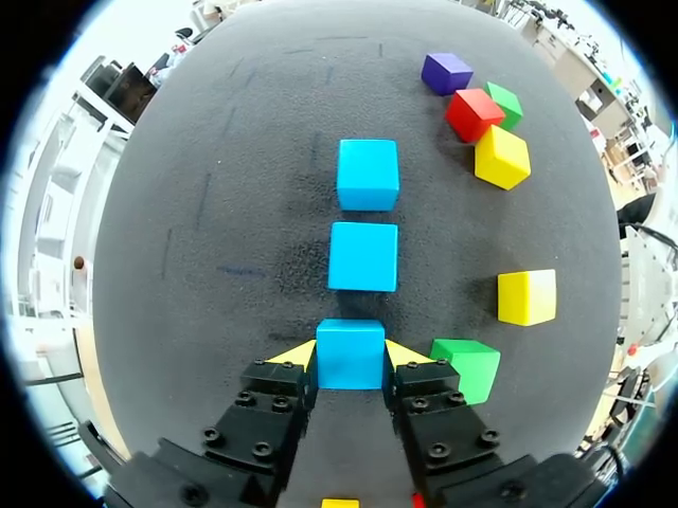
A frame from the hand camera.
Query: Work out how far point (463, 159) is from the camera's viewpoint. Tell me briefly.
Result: Somewhere near 134 millimetres.
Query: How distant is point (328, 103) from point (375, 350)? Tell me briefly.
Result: Close to 173 millimetres.
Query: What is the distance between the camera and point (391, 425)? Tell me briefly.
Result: 113 millimetres or so.
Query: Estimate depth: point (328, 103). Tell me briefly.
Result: Close to 144 millimetres.
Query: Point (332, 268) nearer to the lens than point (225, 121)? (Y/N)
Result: Y
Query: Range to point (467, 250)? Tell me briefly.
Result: It's about 126 millimetres away.
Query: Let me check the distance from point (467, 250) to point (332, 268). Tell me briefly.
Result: Estimated: 86 millimetres.
